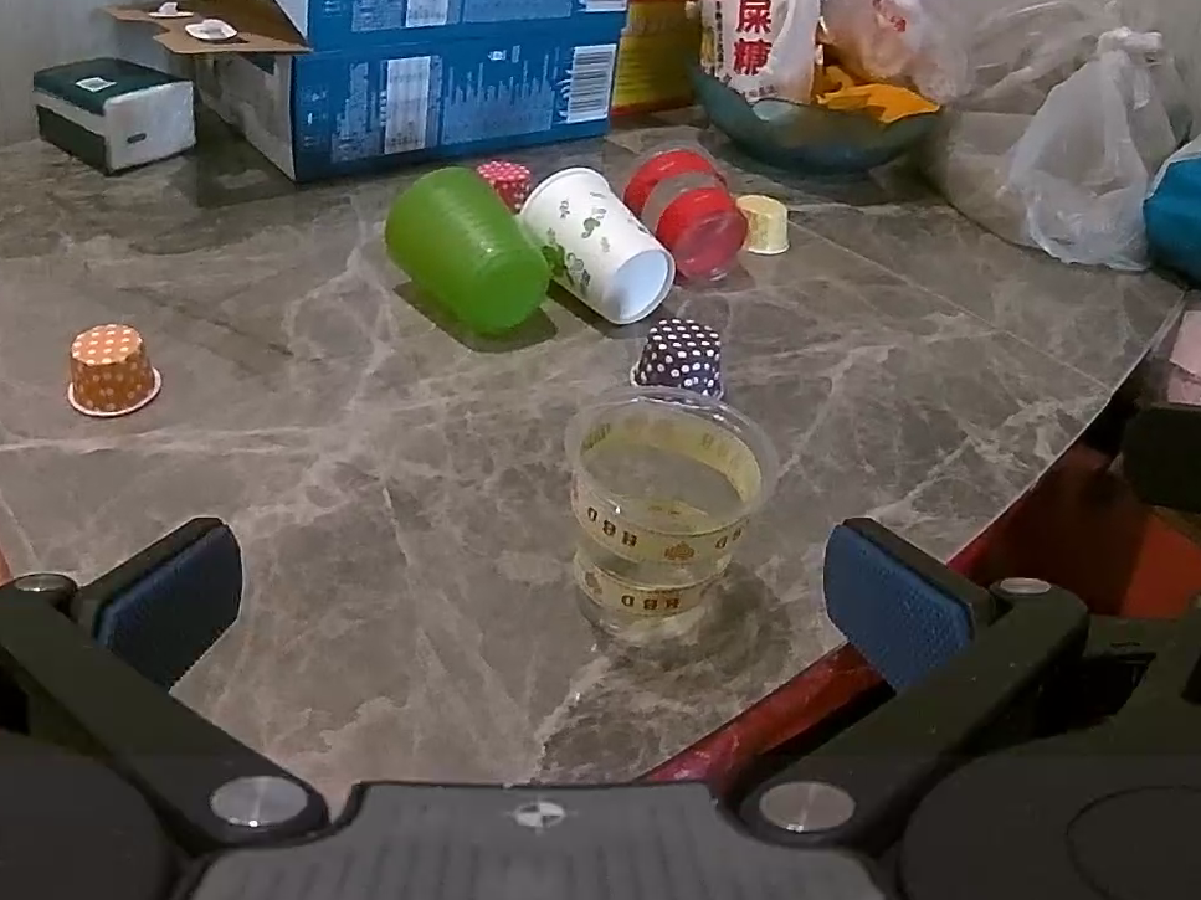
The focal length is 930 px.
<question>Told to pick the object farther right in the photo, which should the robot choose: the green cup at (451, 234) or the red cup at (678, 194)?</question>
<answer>the red cup</answer>
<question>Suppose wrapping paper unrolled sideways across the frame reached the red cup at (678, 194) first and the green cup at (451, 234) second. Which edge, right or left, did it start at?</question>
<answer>right</answer>
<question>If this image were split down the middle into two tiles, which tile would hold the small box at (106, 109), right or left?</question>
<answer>left</answer>
